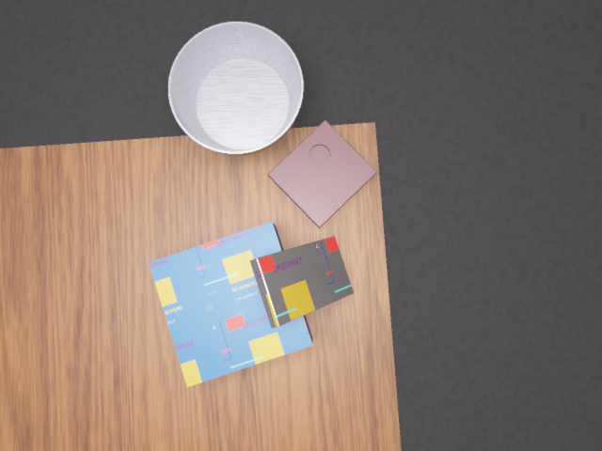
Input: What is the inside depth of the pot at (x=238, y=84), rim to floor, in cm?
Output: 4 cm.
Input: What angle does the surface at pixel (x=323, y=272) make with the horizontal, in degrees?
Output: 48 deg.
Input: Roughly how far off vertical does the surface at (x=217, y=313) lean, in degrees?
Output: 90 deg.
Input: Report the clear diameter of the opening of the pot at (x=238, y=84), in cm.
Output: 10 cm.
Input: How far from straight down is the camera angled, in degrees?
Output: 4 deg.
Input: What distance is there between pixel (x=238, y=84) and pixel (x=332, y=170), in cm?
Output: 11 cm.
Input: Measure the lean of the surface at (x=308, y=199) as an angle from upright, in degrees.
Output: 90 deg.
